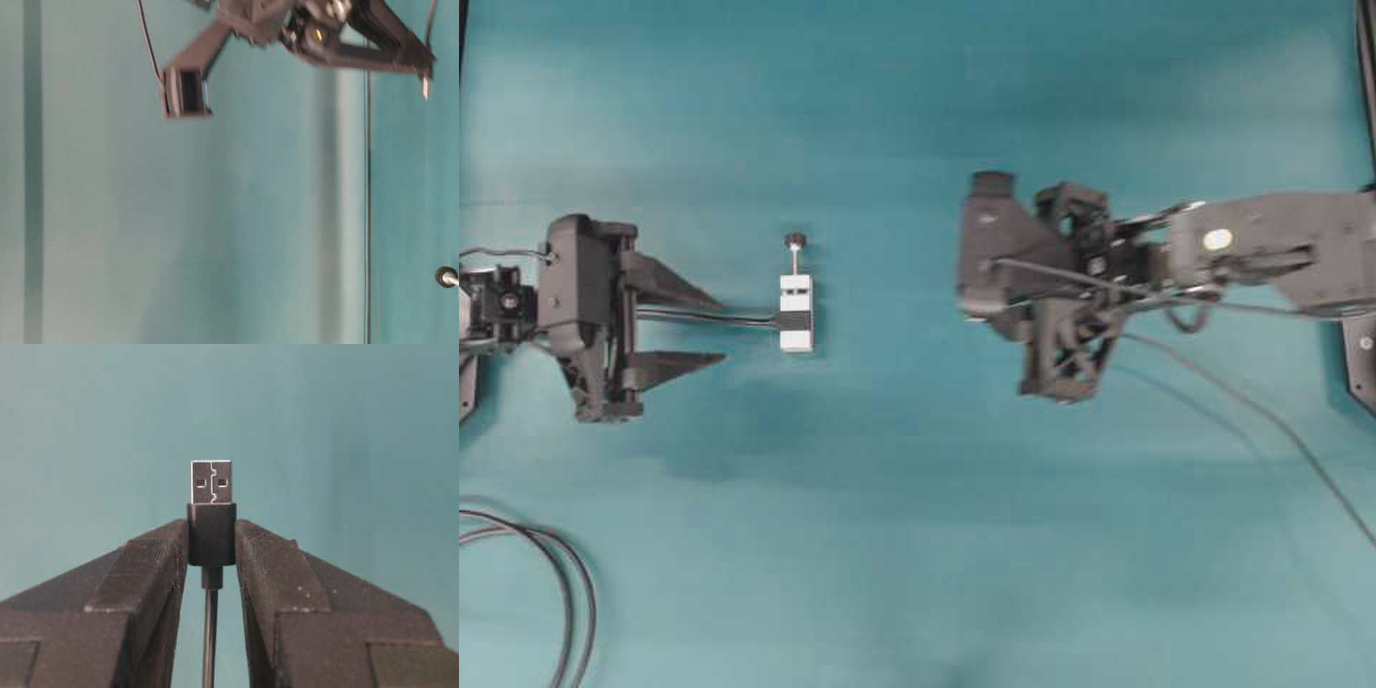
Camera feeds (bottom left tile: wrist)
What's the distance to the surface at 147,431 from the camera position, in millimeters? I'd say 233 mm.
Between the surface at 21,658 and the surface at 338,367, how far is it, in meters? Around 0.19 m.
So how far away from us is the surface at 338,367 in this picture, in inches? It's roughly 9 in from the lens.
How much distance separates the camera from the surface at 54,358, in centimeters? About 23 cm from the camera.
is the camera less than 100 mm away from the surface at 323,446 no
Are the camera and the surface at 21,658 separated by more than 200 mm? no
